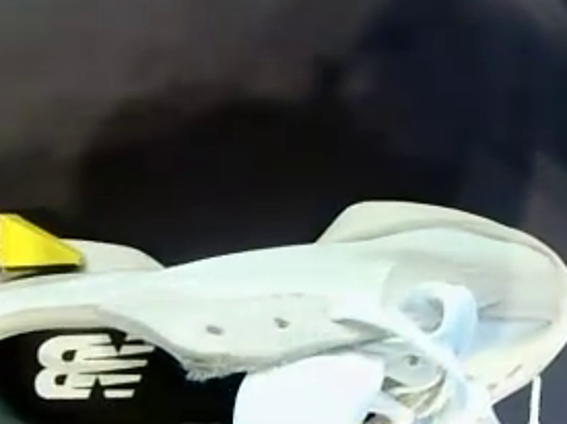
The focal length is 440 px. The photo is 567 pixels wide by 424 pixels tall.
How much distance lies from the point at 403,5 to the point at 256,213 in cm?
13.3

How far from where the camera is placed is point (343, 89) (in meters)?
0.205

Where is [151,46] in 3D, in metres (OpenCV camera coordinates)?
(-0.064, -0.080, 0.192)

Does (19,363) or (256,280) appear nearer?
(256,280)

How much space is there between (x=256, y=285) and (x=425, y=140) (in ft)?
0.453

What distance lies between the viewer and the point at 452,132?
21.3cm

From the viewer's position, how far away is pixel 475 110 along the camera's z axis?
0.214m

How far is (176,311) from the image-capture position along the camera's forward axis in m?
0.104

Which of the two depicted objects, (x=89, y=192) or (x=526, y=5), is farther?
(x=526, y=5)

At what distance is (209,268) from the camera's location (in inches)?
4.99

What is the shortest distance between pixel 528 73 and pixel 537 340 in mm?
155

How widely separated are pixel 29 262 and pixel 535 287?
0.208 metres

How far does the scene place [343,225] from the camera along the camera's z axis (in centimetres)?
19.7

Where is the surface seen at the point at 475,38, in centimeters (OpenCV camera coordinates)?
(10.2, -10.1, 21.2)

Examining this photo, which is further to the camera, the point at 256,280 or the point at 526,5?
the point at 526,5

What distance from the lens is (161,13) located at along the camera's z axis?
0.191 meters

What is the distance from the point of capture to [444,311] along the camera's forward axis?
0.123m

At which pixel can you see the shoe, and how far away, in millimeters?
(273, 324), 104 millimeters
